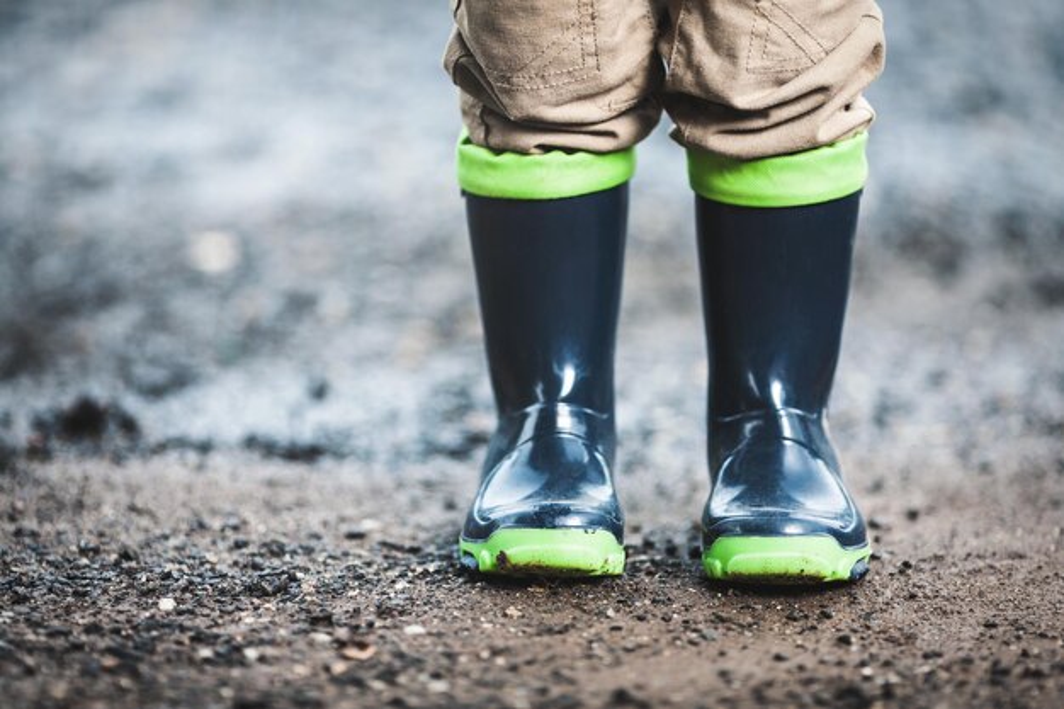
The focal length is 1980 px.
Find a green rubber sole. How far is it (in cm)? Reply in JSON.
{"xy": [546, 553], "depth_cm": 94.9}
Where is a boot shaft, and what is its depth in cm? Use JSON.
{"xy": [549, 296], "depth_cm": 101.0}
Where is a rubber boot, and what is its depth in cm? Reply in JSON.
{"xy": [548, 385], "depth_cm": 101.9}
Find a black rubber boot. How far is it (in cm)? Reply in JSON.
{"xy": [775, 393], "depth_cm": 101.3}
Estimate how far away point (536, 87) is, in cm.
95.1
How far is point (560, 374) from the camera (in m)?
1.019
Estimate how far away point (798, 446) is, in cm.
100.1
